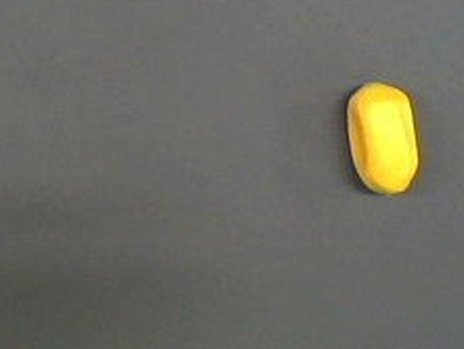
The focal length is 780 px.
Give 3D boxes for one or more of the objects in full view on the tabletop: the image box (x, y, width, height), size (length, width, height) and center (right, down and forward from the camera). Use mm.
1. yellow object: [347, 83, 71, 111], [78, 44, 45], [108, -29, 580] mm

